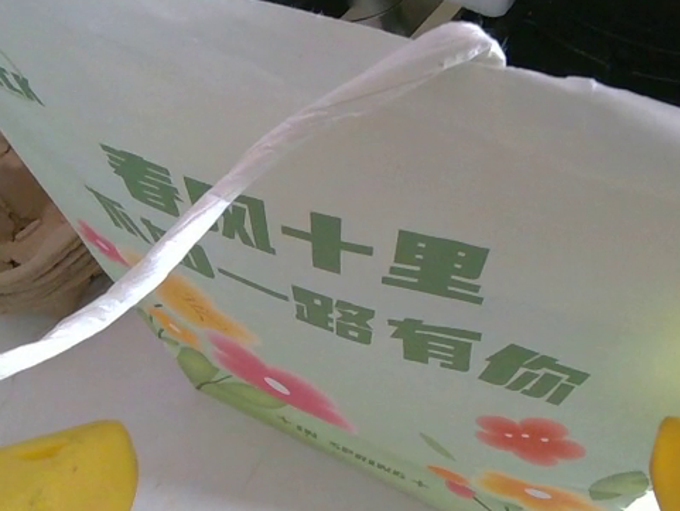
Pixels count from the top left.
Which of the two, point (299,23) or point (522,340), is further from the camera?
Farther: point (522,340)
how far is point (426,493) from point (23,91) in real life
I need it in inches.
Roughly 9in.
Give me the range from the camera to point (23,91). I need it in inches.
Estimated at 6in.
